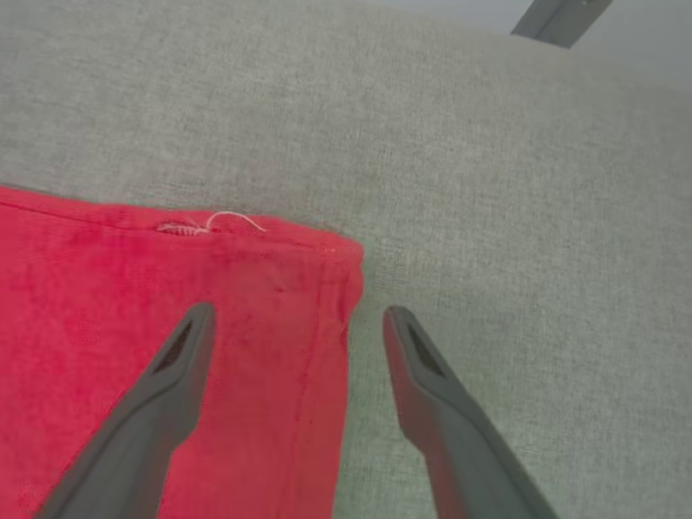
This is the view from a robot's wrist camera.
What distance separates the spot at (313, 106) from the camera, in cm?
Maybe 20.1 centimeters.
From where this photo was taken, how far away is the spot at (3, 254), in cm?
That's 14.7 centimeters.
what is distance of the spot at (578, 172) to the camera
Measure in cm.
The spot at (578, 172) sits about 22.6 centimeters away.
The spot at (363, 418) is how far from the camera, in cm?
About 16.7 centimeters from the camera.
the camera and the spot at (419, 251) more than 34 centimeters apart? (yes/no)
no
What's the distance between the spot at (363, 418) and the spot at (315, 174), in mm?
It's about 104 millimeters.
